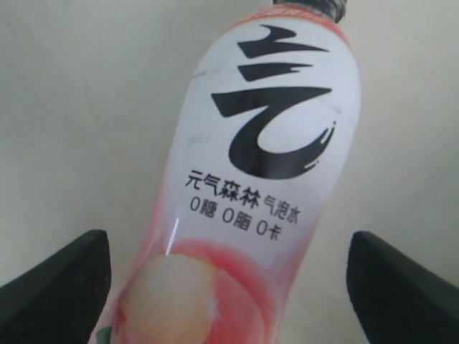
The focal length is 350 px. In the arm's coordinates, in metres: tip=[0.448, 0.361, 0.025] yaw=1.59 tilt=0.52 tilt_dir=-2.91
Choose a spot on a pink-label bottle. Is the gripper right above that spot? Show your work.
Pink-label bottle: at (265, 180)
Spot straight below the gripper: (232, 256)
Gap right in the picture: about 0.010 m
Gap up in the picture: about 0.025 m
Picture right, in the arm's axes = (cos(yaw), sin(yaw)) = (cos(1.59), sin(1.59)) = (-0.019, 1.000)
Picture up, in the arm's axes = (-sin(yaw), cos(yaw)) = (-1.000, -0.019)
Move = gap right * picture right + gap up * picture up = 0.010 * (-0.019, 1.000) + 0.025 * (-1.000, -0.019) = (-0.025, 0.010) m
Goal = tip + move = (0.448, 0.361) + (-0.025, 0.010) = (0.423, 0.371) m
Length of the move = sqrt((-0.025)^2 + 0.010^2) = 0.027 m
Lined up (within 0.02 m)? 0.027 >= 0.02, so no
